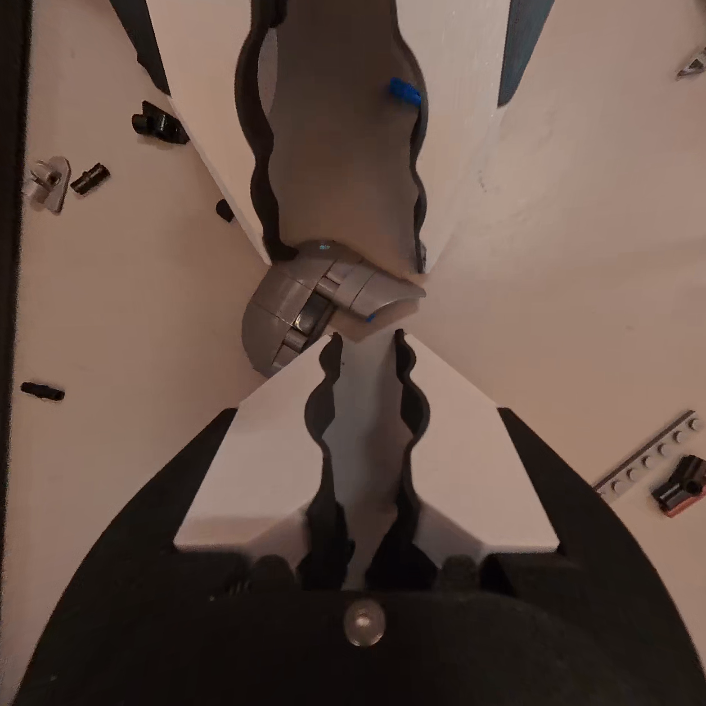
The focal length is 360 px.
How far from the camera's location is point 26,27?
17.8cm

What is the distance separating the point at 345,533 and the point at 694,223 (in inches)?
7.78

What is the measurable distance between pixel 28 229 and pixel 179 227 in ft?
0.227

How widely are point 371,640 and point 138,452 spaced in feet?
0.493

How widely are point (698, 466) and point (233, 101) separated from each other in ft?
0.682

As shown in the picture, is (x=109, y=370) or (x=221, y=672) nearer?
(x=221, y=672)

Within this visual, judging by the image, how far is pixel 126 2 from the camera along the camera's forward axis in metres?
0.091

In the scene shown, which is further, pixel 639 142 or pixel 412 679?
pixel 639 142

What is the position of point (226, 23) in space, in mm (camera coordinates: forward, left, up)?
(91, 29, 77)

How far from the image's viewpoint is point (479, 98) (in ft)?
0.313

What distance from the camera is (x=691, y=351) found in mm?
146

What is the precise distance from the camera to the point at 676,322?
0.483 ft

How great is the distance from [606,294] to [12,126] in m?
0.266

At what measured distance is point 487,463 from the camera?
0.248 feet

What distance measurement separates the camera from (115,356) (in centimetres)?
16.7

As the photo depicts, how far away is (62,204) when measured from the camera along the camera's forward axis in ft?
0.568

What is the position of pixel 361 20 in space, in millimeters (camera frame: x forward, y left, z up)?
(166, -5, 143)

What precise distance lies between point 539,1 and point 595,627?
0.120 metres

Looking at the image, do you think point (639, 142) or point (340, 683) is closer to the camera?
point (340, 683)

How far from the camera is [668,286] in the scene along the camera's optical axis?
5.84 inches

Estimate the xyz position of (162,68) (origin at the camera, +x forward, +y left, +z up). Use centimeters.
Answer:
(10.1, 4.9, 7.3)
